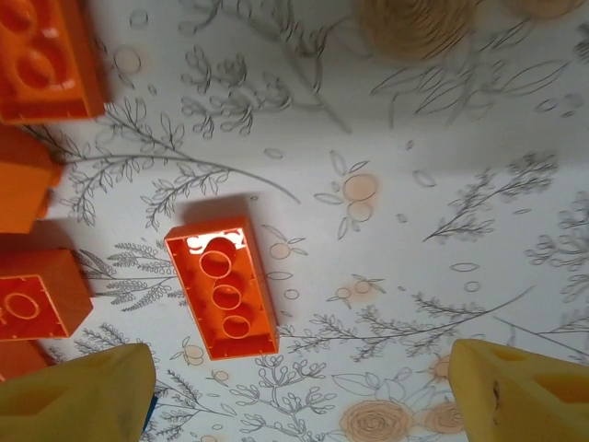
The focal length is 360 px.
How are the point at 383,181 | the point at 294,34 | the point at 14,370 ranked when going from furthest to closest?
1. the point at 14,370
2. the point at 383,181
3. the point at 294,34

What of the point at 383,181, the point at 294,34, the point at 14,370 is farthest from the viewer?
the point at 14,370

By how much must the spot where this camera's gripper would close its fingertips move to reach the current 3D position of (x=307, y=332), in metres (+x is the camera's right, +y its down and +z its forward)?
(0.004, 0.018, 0.077)

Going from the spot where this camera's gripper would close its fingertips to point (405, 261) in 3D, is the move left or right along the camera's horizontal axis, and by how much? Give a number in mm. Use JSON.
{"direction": "right", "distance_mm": 45}

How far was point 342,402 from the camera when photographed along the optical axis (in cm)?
19.1

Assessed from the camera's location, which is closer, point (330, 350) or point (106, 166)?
point (106, 166)

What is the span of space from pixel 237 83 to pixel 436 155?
0.076 metres

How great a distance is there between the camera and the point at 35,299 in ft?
0.460

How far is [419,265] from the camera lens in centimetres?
15.3

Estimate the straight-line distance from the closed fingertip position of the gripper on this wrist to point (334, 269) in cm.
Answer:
6.5

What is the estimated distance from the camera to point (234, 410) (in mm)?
196

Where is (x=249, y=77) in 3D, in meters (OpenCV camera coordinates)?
(-0.016, -0.049, 0.123)

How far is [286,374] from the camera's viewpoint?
183mm

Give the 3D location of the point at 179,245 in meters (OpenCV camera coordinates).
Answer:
(-0.046, 0.010, 0.141)

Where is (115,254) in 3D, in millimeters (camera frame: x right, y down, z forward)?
(-79, 15, 155)

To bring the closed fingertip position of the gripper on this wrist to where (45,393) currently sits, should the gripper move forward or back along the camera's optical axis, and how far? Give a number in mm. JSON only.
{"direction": "back", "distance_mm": 22}

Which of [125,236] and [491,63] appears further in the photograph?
[125,236]

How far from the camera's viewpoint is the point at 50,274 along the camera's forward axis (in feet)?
0.454

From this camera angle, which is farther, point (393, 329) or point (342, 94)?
point (393, 329)

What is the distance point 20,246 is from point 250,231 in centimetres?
10.3

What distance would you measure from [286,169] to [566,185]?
10.7cm

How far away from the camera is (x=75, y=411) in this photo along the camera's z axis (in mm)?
63

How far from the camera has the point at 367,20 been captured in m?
0.114

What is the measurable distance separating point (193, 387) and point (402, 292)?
0.120m

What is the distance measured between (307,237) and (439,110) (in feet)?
0.225

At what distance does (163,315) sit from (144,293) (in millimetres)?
14

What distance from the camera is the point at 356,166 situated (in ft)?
0.443
